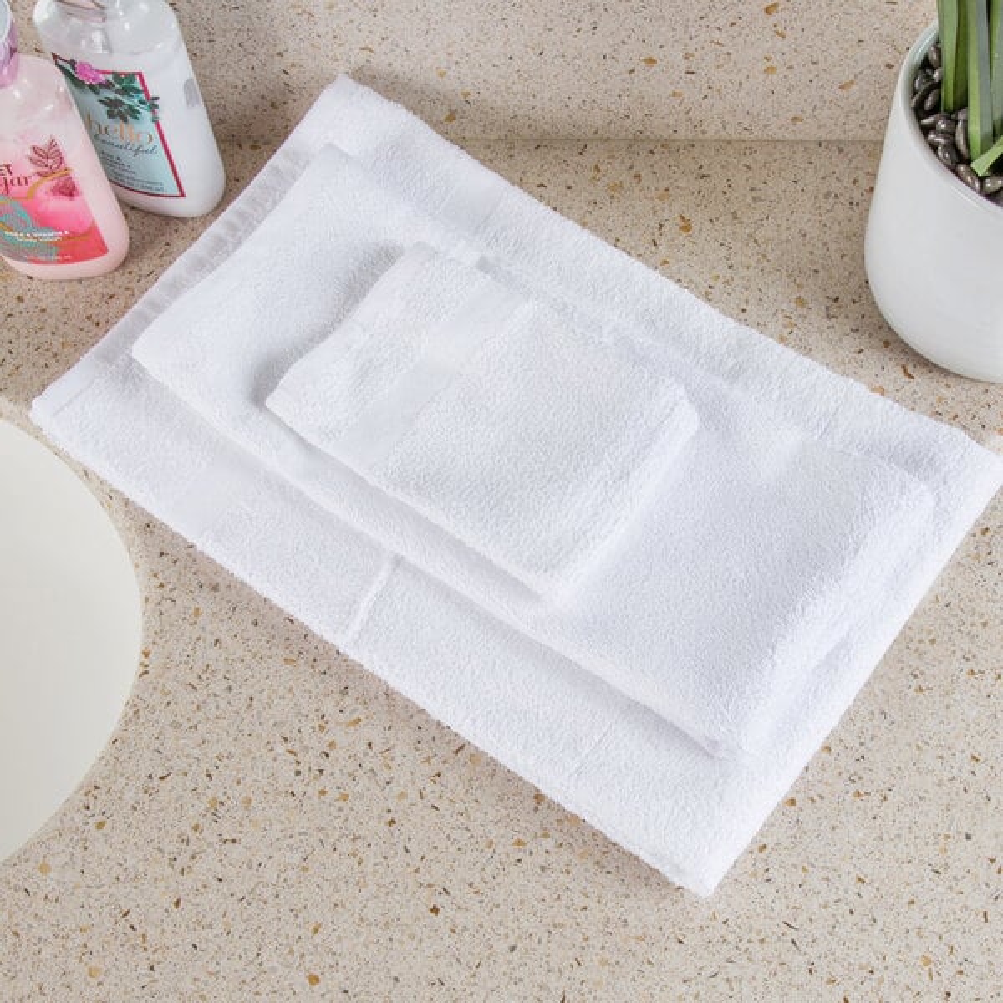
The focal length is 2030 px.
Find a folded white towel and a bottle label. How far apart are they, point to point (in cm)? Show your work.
Folded white towel: at (681, 555), depth ≈ 90.1 cm
Bottle label: at (124, 127), depth ≈ 99.4 cm
Offset in the image plane ≈ 33.5 cm
Depth offset = 99.4 − 90.1 = 9.3 cm
Distance = √(offset in the image plane² + depth offset²) = √(33.5² + 9.3²) = 34.8 cm
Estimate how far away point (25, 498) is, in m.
1.074
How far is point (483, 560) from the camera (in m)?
0.908
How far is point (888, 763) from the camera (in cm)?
93.3
